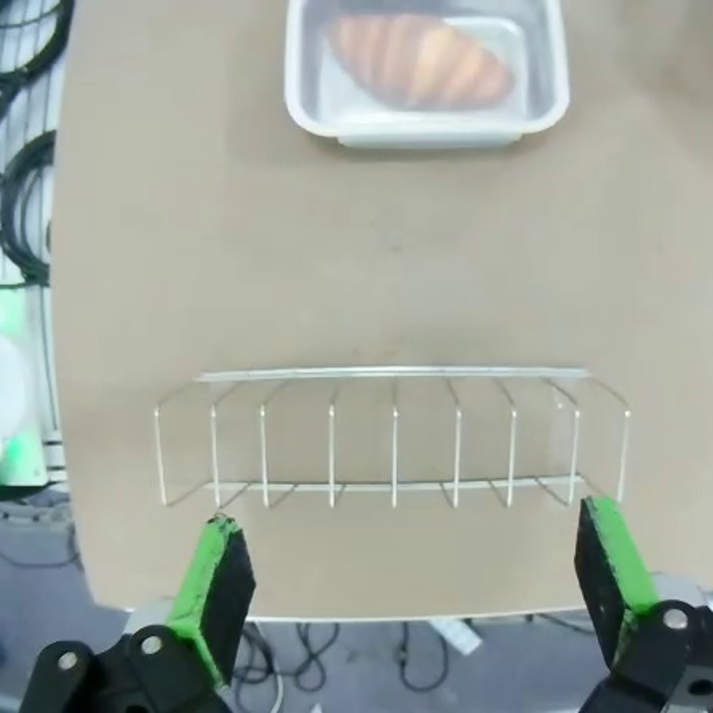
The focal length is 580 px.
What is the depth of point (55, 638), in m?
1.496
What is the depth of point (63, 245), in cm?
42.4
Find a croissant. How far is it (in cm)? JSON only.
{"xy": [414, 63], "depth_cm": 41.8}
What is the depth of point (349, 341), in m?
0.435
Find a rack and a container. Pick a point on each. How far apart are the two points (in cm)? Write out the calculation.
Rack: pixel (333, 432), depth ≈ 43.6 cm
Container: pixel (336, 104), depth ≈ 42.1 cm
Gap across the image ≈ 26.1 cm
Depth gap = 43.6 - 42.1 = 1.5 cm
Total distance = √(gap across the image² + depth gap²) = √(26.1² + 1.5²) = 26.1 cm
